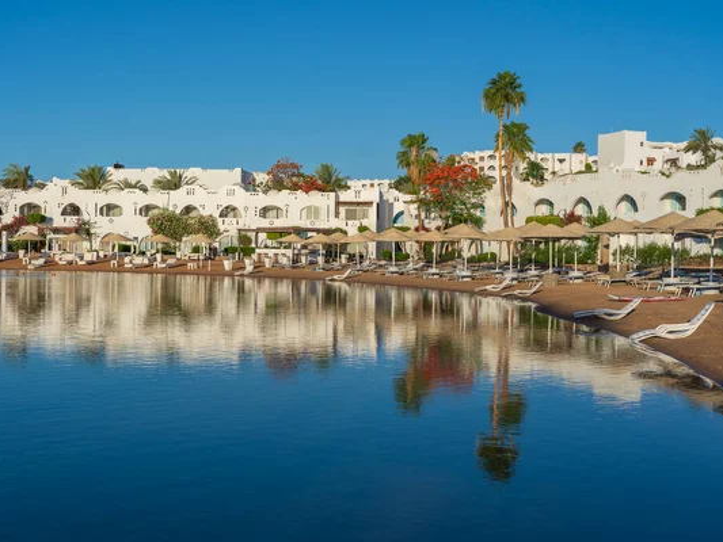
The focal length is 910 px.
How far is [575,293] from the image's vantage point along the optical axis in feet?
105

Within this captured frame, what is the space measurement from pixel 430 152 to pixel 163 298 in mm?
37844

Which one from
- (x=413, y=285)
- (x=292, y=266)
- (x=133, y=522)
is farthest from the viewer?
(x=292, y=266)

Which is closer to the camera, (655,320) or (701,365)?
(701,365)

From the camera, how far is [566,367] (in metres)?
15.9

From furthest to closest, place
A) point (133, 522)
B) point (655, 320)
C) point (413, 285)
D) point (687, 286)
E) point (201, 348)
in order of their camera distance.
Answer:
point (413, 285) > point (687, 286) > point (655, 320) > point (201, 348) > point (133, 522)

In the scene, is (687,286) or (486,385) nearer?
(486,385)

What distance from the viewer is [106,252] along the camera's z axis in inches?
2569

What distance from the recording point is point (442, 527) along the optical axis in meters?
7.65

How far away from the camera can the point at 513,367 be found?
16.0 meters

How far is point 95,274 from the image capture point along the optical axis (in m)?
50.1

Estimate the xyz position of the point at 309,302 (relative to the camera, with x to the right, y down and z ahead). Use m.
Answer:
(-1.76, 1.09, 30.96)

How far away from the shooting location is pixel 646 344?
748 inches

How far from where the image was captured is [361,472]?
361 inches

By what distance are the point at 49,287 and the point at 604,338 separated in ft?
80.2

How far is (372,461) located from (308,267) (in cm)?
4451

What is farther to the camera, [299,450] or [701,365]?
[701,365]

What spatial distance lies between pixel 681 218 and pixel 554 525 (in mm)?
25923

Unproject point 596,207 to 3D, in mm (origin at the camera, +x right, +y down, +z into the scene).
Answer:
(14523, -3904, 56242)

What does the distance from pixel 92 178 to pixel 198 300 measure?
157 ft

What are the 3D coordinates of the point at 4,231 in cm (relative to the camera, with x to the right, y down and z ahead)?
(-2581, -290, 6559)

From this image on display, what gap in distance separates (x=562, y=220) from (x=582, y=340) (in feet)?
119

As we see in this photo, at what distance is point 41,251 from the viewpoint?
2573 inches
